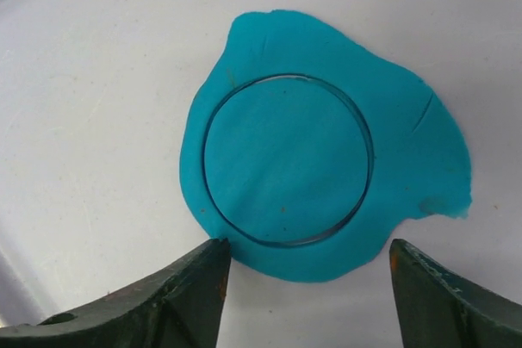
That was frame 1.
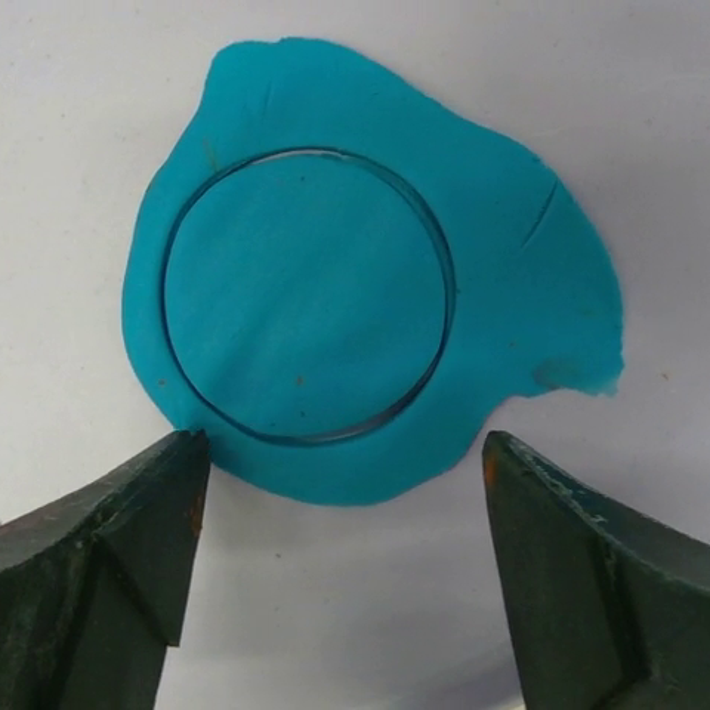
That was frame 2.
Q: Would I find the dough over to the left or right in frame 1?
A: right
